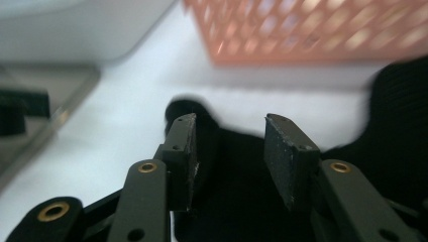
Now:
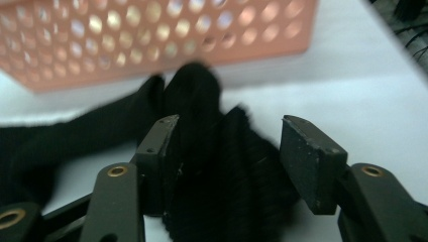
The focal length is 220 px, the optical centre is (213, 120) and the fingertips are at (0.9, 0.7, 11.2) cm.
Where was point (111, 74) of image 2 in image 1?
[321, 56]
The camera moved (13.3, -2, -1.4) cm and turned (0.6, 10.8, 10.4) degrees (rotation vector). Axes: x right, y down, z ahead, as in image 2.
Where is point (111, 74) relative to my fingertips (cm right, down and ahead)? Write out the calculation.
Same point in image 1: (321, 56)
Lens distortion: small
Without the rotation = (321, 56) rotated by (-0.6, -10.8, -10.4) degrees = (261, 49)
Parallax in x = 261 - 111 = 150 px
Pixels from centre = 261 - 213 = 48 px
Depth = (focal length * move right - pixels from centre * move ahead) / parallax = (220 * 13.3 - 48 * (-1.4)) / 150 = (2926 - (-67.2)) / 150 = 2993.2 / 150 = 20.0 cm
Right of the camera = (x - centre x) * depth / focal length = (111 - 213) * 20.0 / 220 = -9.3 cm
Down from the camera = (y - centre y) * depth / focal length = (74 - 120) * 20.0 / 220 = -4.2 cm
Offset = (right, down, depth) - fingertips = (-9.3, -4.2, 20.0) - (0.9, 0.7, 11.2) = (-10.2, -4.9, 8.8) cm
Between the fingers? no
